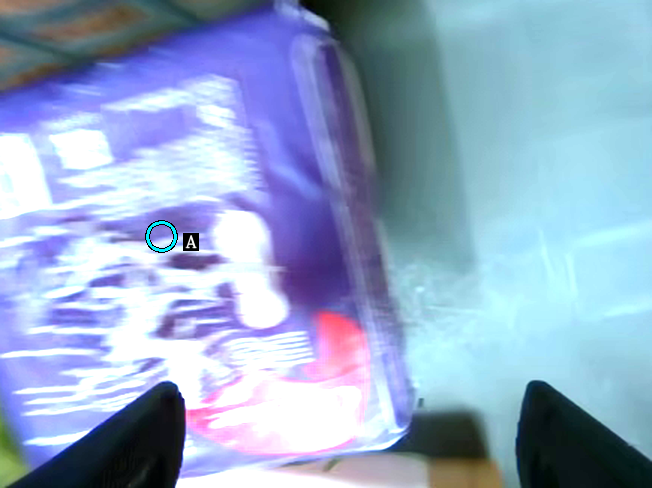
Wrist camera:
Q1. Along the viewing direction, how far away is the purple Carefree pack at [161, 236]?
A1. It's 0.121 m away.

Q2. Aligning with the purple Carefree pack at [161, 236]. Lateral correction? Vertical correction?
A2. 0.044 m to the left and 0.019 m up should do it.

